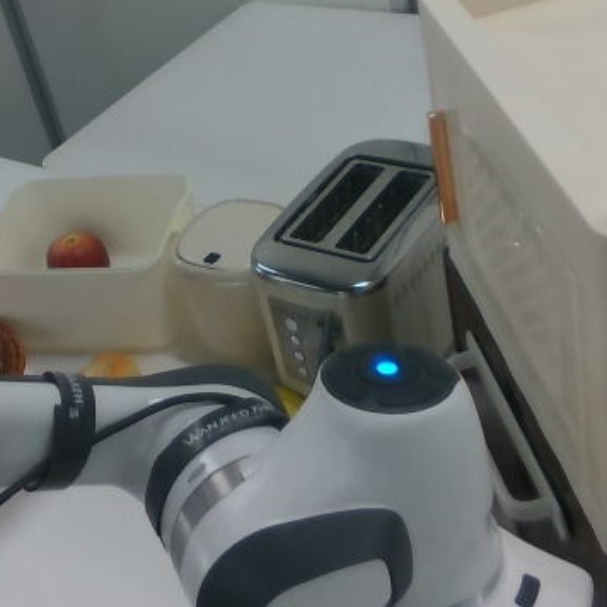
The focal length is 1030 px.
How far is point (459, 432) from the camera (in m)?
0.52
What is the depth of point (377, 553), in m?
0.51
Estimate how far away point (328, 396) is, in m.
0.53
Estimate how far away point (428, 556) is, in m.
0.54
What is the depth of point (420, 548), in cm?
53.2
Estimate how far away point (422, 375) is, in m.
0.53
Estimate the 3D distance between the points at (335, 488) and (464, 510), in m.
0.07
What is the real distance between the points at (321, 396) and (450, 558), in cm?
11.3
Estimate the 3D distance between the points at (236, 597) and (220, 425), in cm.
9.9
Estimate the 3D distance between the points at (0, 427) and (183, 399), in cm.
11.1
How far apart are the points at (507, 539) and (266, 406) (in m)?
0.16
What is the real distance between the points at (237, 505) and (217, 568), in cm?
3.2
